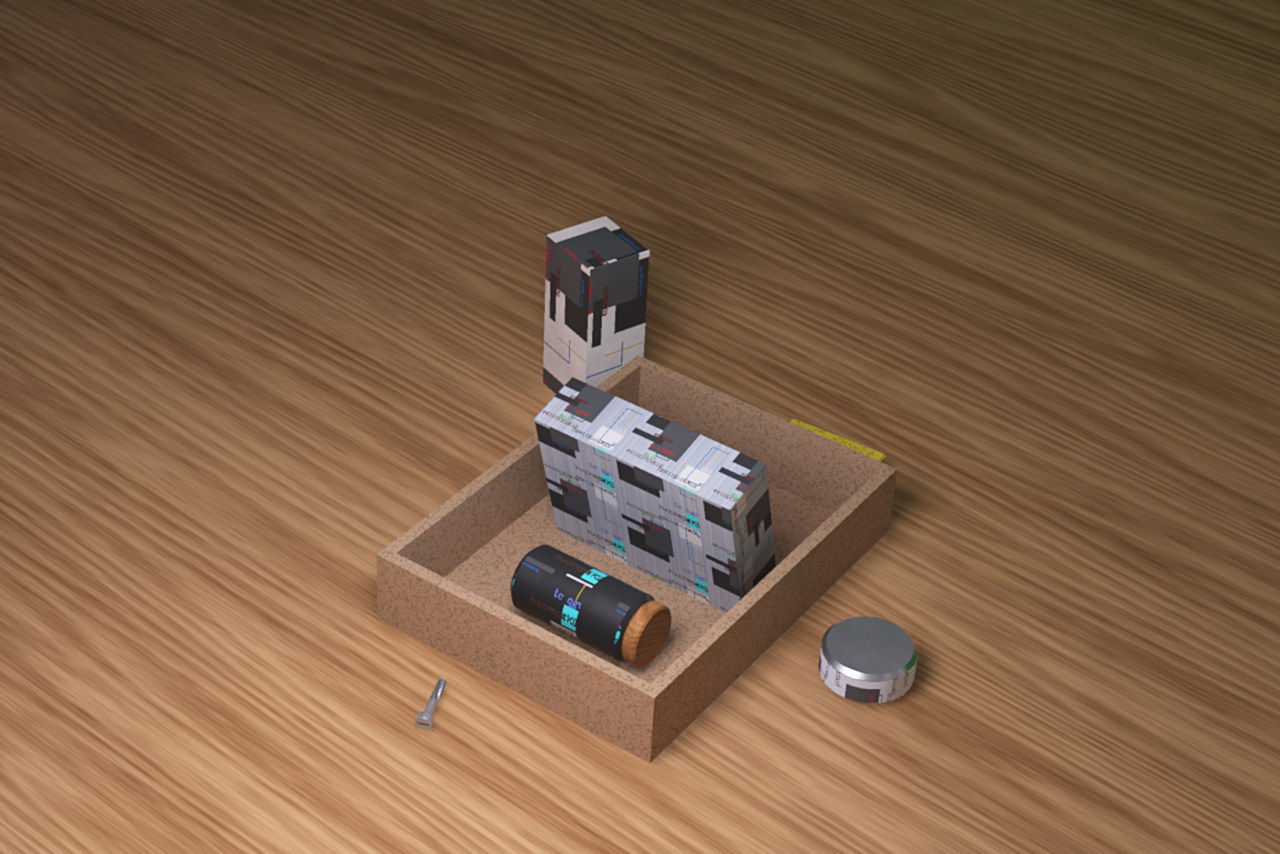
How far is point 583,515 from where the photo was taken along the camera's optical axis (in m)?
2.147

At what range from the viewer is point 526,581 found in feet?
6.749

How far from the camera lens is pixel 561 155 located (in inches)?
109.50

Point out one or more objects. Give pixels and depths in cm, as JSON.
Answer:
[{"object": "box", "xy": [593, 302], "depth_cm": 226.7}]

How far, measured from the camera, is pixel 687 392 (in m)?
2.279

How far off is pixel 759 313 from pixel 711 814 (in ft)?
2.490

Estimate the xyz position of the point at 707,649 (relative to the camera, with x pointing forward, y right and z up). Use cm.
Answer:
(196.5, 5.7, -18.9)

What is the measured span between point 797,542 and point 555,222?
0.623 meters

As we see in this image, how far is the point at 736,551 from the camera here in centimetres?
203.2

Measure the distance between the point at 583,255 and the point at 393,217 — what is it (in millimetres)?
454

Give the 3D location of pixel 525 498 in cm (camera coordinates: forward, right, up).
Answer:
(220.6, -10.9, -6.8)

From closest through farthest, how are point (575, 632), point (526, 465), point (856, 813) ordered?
point (856, 813) < point (575, 632) < point (526, 465)

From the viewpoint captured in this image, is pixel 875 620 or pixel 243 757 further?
pixel 875 620

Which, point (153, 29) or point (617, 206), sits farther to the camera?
point (153, 29)

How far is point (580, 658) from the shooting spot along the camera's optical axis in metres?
1.946

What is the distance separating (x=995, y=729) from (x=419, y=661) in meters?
0.508

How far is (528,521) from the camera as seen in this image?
220.6 centimetres

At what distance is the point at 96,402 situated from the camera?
233.4 cm
